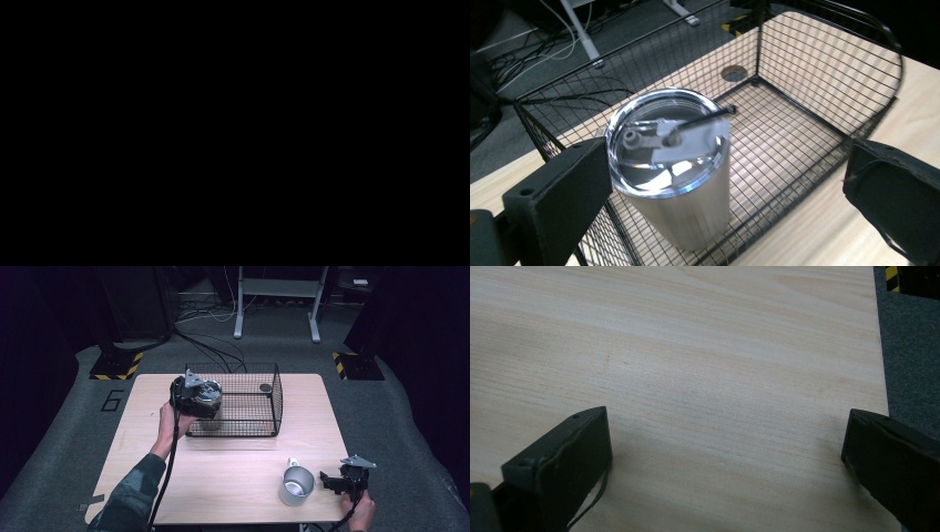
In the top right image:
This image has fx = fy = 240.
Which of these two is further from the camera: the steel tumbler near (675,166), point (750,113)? point (750,113)
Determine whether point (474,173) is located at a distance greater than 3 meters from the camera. no
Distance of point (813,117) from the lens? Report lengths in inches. 14.5 inches
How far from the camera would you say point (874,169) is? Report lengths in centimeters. 6.9 centimeters
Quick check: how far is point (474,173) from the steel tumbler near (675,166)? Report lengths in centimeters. 147.7 centimeters
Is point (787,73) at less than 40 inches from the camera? yes
